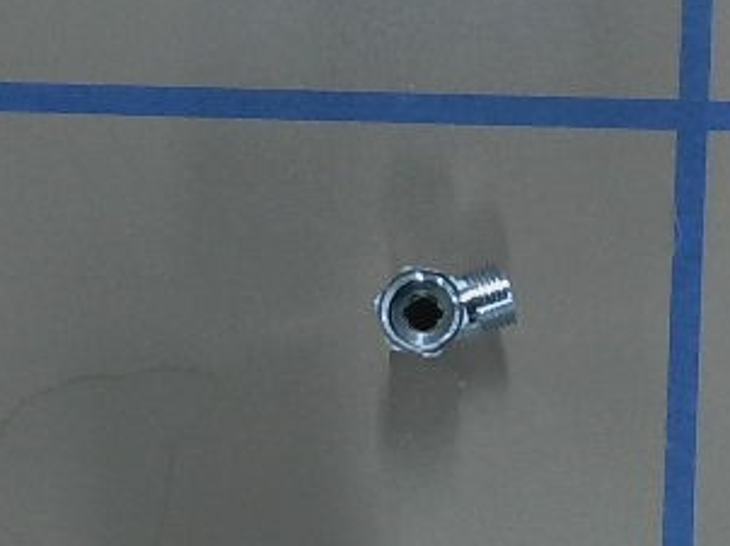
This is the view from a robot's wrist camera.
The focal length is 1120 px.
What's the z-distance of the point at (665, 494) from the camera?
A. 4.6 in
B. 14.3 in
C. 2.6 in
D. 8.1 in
B
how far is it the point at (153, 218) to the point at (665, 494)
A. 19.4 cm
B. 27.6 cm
A
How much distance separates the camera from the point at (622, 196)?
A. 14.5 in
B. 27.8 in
A
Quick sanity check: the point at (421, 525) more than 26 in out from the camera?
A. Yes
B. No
B
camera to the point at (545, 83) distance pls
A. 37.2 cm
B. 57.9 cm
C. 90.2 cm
A
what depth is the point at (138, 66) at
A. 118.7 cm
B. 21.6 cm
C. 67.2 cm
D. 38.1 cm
D
